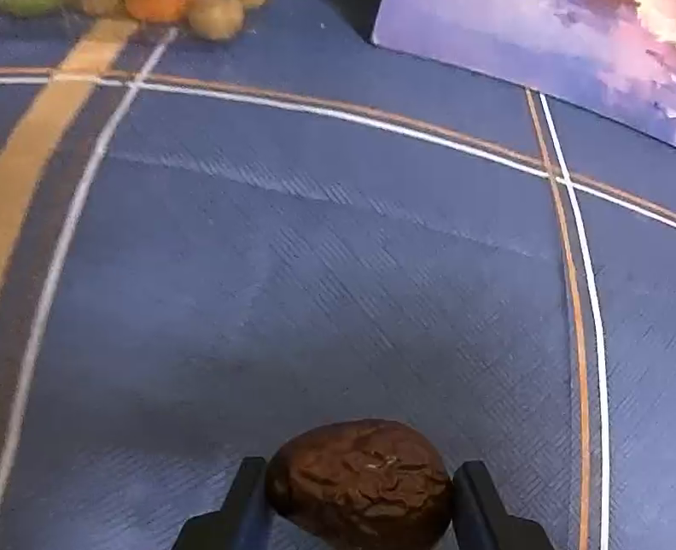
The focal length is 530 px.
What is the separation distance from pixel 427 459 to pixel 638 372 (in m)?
0.128

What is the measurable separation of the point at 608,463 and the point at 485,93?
18.7cm

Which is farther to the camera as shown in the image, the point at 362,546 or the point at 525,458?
the point at 525,458

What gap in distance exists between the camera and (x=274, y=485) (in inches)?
4.28

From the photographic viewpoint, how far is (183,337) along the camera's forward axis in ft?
0.519

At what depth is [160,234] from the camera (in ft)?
0.574

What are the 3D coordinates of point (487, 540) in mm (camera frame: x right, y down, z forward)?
(26, 45, 79)

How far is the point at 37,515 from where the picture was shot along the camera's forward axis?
0.122 m

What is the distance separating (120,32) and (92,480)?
211 mm

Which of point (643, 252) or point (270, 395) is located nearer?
point (270, 395)

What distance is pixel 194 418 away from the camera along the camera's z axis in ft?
0.482

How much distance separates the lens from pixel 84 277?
16.1 cm

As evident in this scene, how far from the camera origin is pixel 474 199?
0.691 ft

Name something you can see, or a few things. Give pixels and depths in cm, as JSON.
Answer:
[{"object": "dark wrinkled avocado", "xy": [362, 490], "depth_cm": 10.0}]

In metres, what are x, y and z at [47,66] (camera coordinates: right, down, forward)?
(-0.139, -0.104, 0.211)

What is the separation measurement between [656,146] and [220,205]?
0.260m

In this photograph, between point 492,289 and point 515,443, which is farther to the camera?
point 492,289

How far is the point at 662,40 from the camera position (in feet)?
0.761
